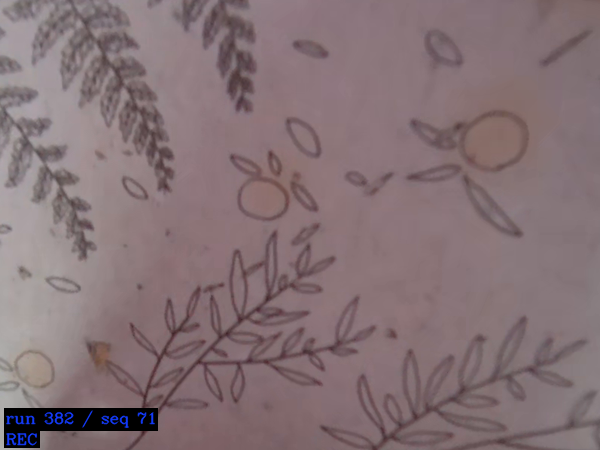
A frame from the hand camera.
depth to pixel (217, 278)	3.4 inches
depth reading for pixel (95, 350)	3.5 inches
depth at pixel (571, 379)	3.6 inches
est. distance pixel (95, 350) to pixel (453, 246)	2.5 inches
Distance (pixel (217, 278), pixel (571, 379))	2.3 inches
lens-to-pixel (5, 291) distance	3.5 inches
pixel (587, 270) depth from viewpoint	3.5 inches
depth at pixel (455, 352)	3.6 inches
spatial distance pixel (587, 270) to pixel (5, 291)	3.9 inches
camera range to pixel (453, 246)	3.5 inches
